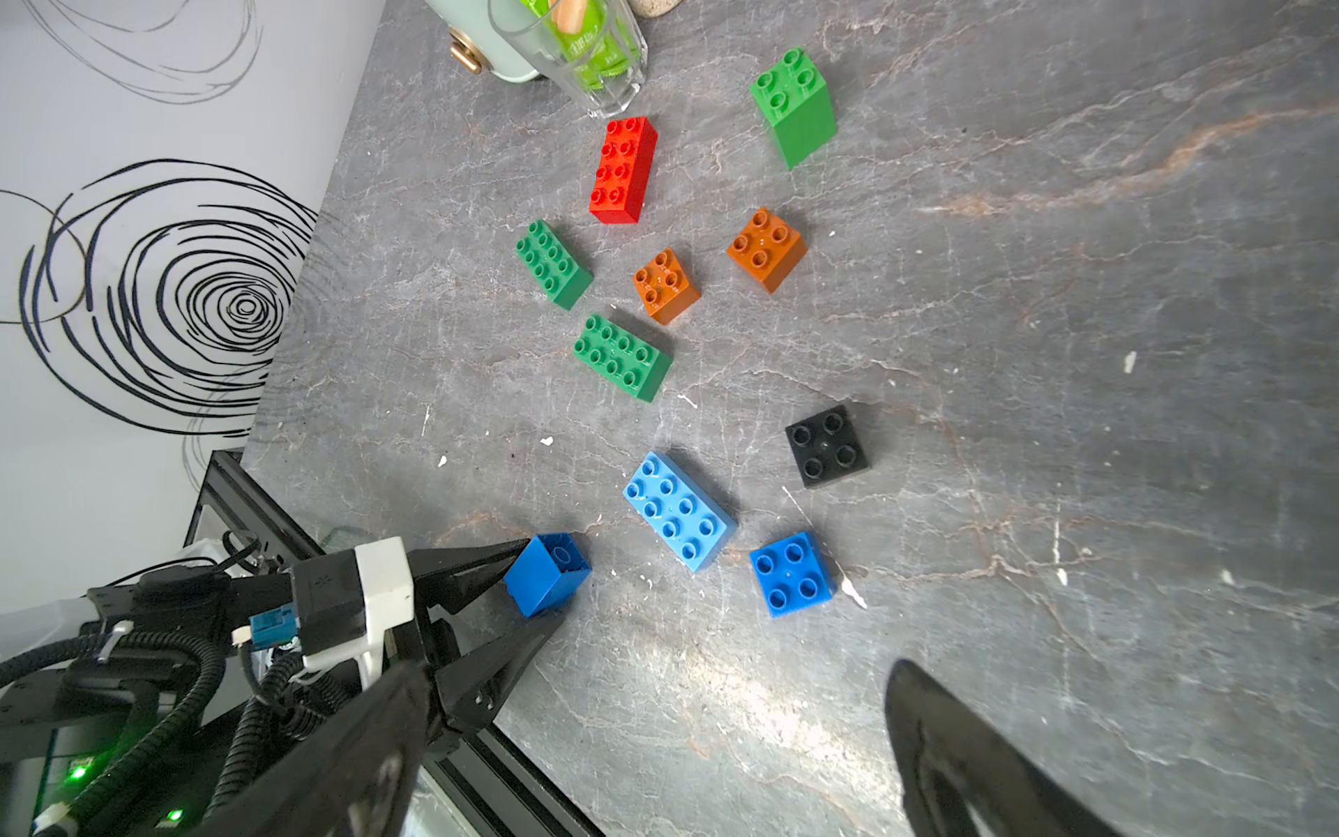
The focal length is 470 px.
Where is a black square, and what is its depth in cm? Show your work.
Location: (828, 443)
Edge pixels: (794, 458), (856, 435)
Size in the image = √((856 − 794)² + (458 − 435)²) = 66 px
Physical size ≈ 3.2 cm
Depth = focal length × physical size ÷ size in the image = 470 × 3.2 ÷ 66 = 22.8 cm
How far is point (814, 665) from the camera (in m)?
0.240
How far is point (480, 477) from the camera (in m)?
0.377
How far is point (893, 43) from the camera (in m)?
0.268
